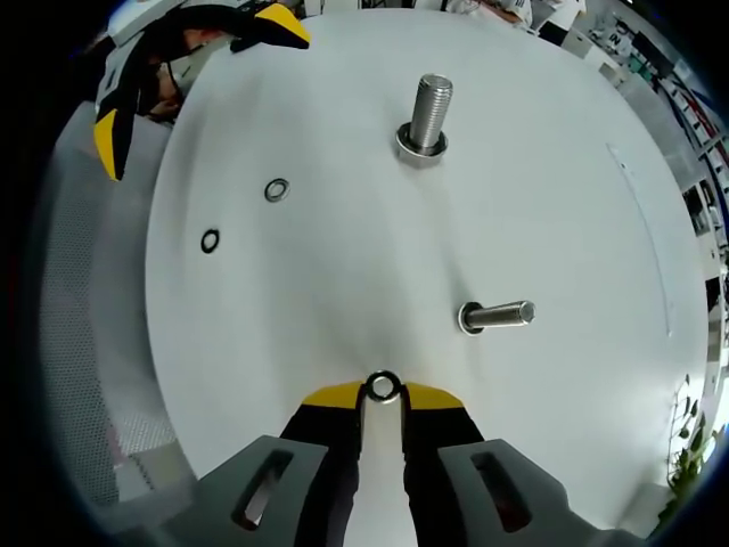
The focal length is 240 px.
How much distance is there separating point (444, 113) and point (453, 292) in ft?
0.35

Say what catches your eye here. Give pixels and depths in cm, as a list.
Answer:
- large upright bolt [425,114]: 11.3 cm
- thin small upright bolt [494,316]: 9.5 cm
- washer [384,376]: 12.3 cm

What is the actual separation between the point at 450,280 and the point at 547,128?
22.0cm

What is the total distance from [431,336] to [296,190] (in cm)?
12.7

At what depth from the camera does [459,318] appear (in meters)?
0.13

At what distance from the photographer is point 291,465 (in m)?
0.05

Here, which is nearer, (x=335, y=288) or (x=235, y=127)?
(x=335, y=288)

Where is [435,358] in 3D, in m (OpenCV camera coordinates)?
(0.036, 0.046, 0.130)

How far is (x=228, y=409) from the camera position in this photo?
4.82 inches

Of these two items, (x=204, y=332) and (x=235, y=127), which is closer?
(x=204, y=332)

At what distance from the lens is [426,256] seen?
142 mm

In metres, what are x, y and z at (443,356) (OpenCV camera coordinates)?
(0.041, 0.045, 0.130)

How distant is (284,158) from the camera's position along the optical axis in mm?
158

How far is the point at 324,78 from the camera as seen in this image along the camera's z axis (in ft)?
0.59

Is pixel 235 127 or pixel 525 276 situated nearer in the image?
pixel 525 276

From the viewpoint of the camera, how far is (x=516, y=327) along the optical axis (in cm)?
13.3

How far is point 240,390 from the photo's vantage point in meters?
0.13

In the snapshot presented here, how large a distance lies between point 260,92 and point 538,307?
32.0cm
